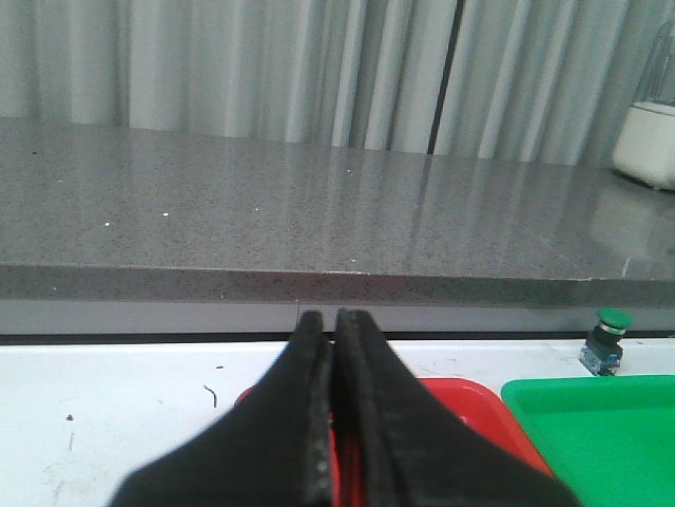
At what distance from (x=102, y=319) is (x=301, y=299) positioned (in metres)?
0.22

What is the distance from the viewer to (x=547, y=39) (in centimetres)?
124.2

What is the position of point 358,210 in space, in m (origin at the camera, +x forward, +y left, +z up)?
(0.813, -0.031, 0.031)

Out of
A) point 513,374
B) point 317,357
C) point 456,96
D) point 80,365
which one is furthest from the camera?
point 456,96

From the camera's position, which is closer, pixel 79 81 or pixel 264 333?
pixel 264 333

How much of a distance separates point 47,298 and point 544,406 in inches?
21.05

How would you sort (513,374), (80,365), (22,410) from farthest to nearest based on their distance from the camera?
1. (513,374)
2. (80,365)
3. (22,410)

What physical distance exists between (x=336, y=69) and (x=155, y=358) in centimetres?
82.2

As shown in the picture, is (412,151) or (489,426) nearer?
(489,426)

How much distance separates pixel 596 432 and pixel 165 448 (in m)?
0.42

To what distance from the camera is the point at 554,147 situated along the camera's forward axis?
1.37 m

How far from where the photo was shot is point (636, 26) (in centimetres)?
127.5

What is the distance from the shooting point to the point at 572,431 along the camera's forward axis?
532 mm

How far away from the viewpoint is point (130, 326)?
0.58 meters

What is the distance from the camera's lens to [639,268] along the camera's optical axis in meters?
0.72

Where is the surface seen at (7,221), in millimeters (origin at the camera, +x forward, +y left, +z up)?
(614, 389, 10)

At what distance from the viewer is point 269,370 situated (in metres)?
0.09

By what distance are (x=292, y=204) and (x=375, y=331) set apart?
2.290 ft

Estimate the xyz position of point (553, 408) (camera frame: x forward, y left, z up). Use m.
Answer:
(0.554, -0.228, -0.189)

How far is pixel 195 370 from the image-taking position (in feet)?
1.81

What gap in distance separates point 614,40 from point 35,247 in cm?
128.8

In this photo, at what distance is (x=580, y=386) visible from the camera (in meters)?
0.56
